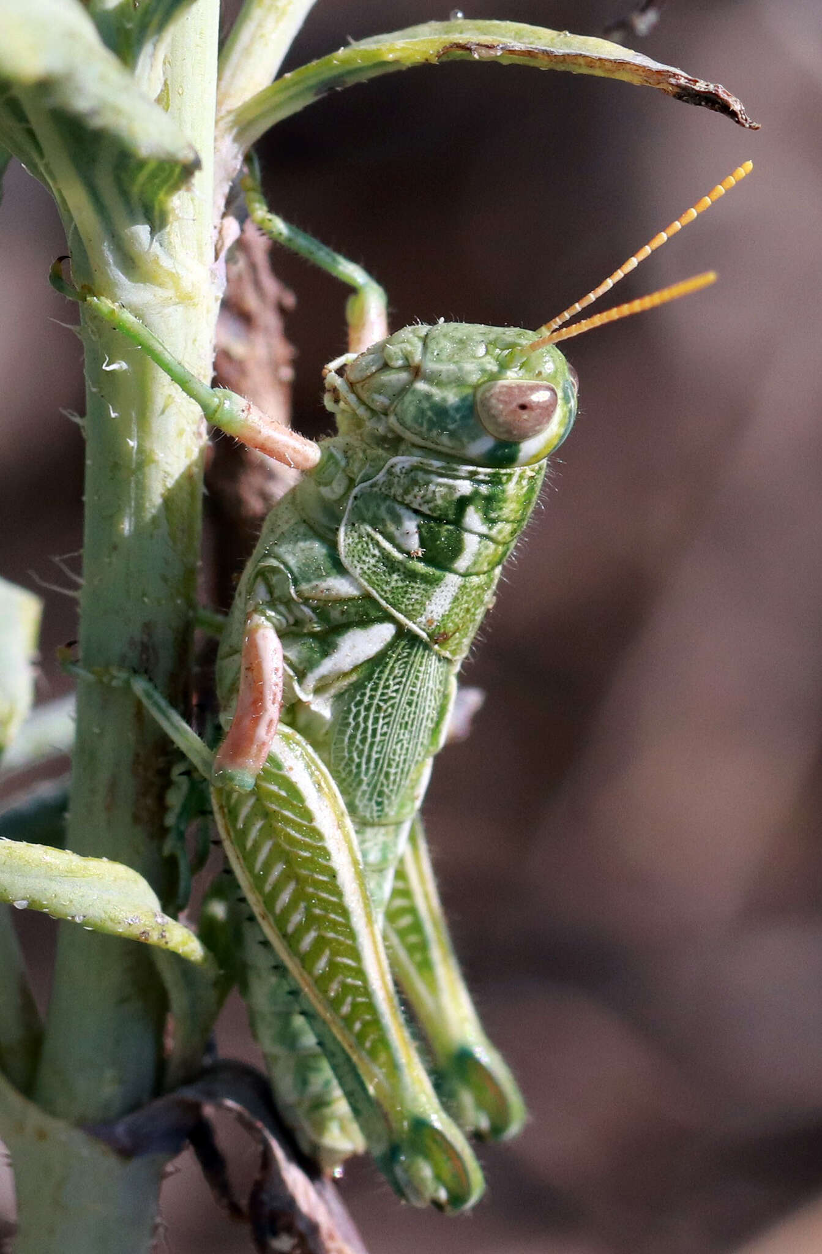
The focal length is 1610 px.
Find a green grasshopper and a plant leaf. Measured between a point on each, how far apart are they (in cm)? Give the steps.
Green grasshopper: pixel (371, 713), depth ≈ 5.2 cm
Plant leaf: pixel (479, 50), depth ≈ 4.1 cm
Gap across the image ≈ 1.8 cm
Depth gap = 5.2 - 4.1 = 1.1 cm
Straight-line distance = √(gap across the image² + depth gap²) = √(1.8² + 1.1²) = 2.1 cm
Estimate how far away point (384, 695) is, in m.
0.052
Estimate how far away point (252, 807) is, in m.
0.049
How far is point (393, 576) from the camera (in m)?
0.051
